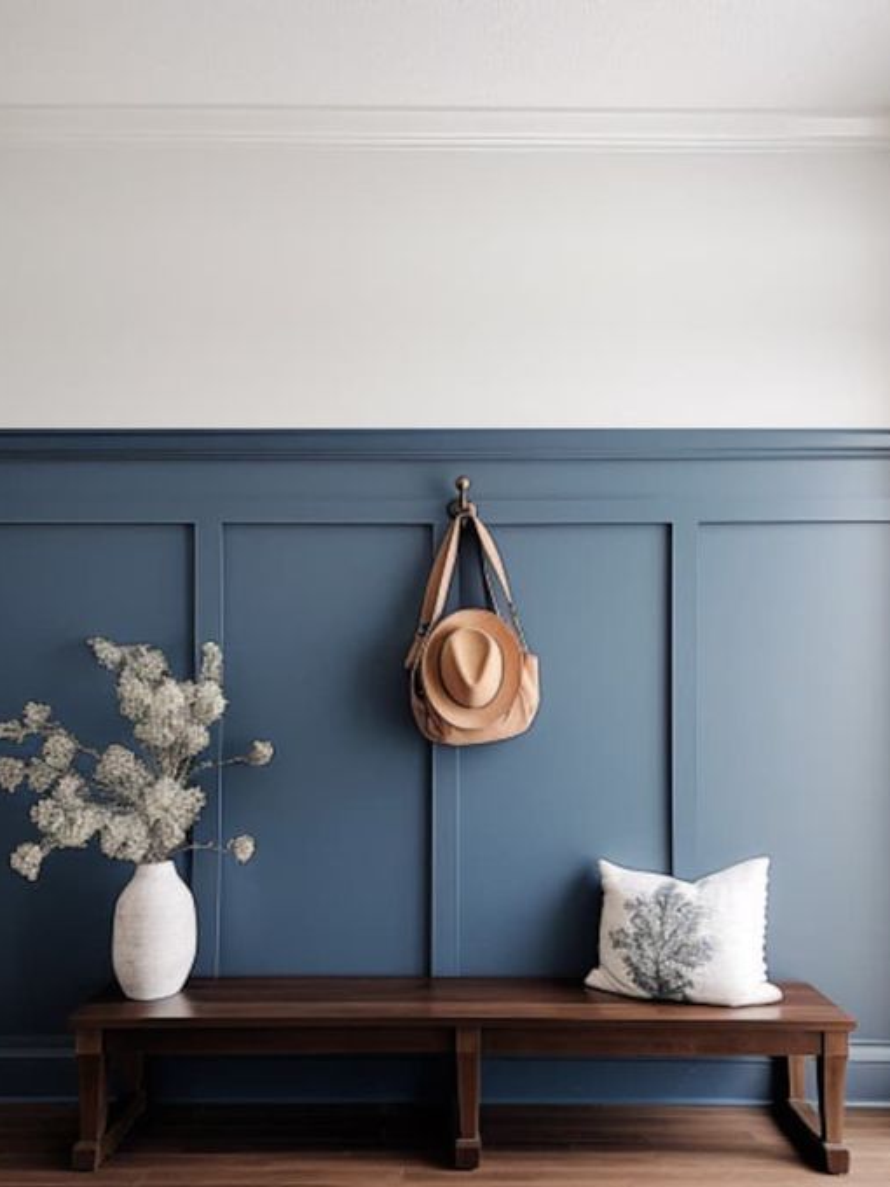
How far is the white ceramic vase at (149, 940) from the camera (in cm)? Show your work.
Edges: (154, 863), (154, 1001)
True size ≈ 34.4 cm
Apparent size = 1001 - 863 = 138 px
Focal length ≈ 1250 px
Distance = focal length * true size / apparent size = 1250 * 34.4 / 138 = 311.6 cm
